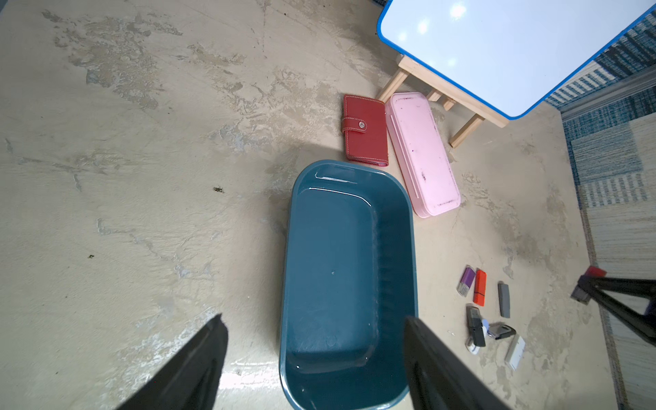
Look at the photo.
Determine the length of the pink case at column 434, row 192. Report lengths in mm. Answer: About 198 mm.
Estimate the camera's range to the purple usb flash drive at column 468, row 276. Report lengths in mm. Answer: I'd estimate 400 mm.
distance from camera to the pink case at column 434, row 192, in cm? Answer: I'd estimate 37.1 cm.
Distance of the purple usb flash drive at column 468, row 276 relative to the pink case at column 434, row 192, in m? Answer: The distance is about 0.158 m.
